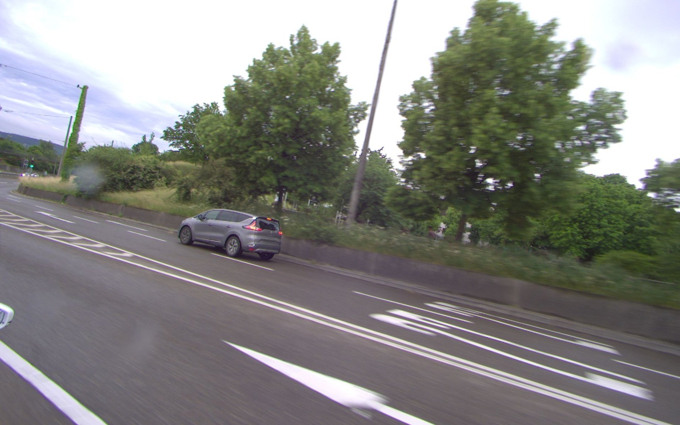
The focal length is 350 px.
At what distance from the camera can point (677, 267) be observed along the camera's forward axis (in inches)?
368

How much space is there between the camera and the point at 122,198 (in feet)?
81.8

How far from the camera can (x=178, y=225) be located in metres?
20.5

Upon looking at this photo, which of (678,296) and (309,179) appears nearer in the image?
(678,296)

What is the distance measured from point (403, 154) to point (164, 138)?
4256cm

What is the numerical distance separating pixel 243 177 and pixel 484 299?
12.9 metres

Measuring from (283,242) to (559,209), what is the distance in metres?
9.25

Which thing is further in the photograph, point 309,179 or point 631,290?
point 309,179

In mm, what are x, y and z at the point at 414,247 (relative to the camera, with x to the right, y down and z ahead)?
(2804, 946, 13385)

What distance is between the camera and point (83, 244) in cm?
937

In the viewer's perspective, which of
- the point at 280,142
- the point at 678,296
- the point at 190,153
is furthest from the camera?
the point at 190,153

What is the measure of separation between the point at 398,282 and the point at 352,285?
2.55 metres

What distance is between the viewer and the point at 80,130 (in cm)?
3608

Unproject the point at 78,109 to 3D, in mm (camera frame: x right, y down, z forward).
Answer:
(-27297, -11238, 36266)

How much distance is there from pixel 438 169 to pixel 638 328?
6.79 metres

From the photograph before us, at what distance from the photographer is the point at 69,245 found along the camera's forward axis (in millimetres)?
8956

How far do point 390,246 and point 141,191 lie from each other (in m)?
24.3

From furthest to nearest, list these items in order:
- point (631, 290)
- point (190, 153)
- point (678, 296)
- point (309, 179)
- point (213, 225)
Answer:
point (190, 153) → point (309, 179) → point (213, 225) → point (631, 290) → point (678, 296)

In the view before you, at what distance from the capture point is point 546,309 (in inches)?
400

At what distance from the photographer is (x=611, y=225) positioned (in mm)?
55674

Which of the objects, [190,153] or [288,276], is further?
[190,153]

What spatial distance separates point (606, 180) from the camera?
241 ft

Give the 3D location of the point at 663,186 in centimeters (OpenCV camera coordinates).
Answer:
(915, -98, 993)
